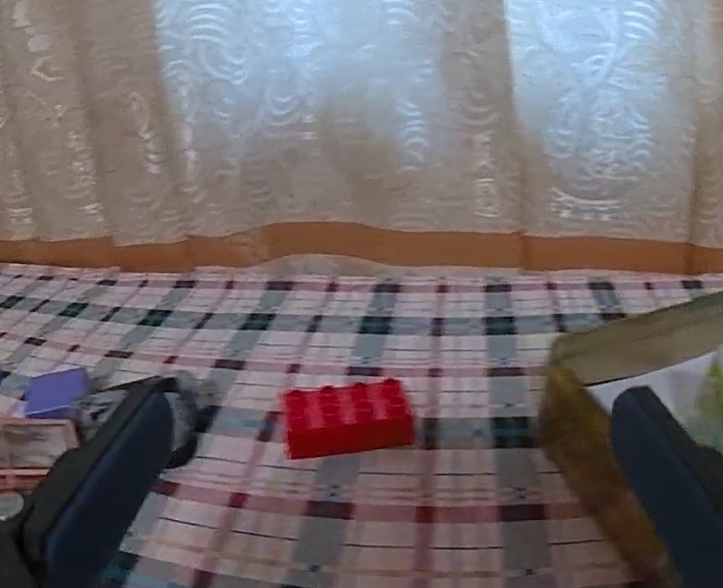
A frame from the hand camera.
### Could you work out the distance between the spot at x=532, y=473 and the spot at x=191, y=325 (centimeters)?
21.7

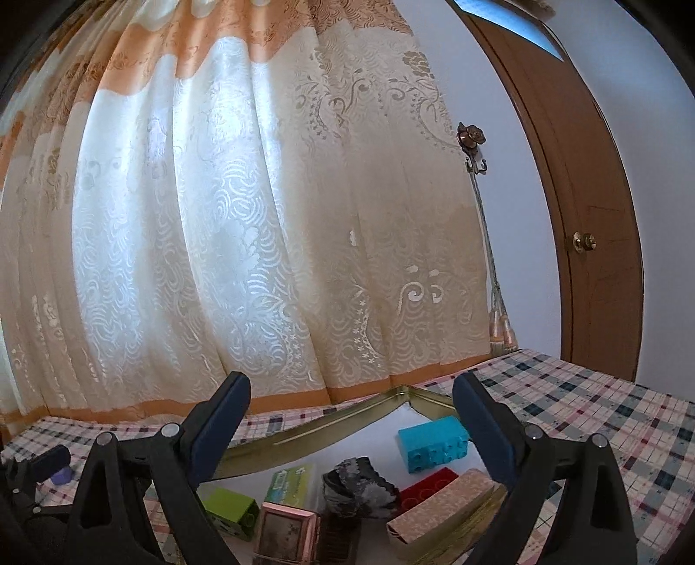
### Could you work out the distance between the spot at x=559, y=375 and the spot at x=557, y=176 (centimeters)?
56.4

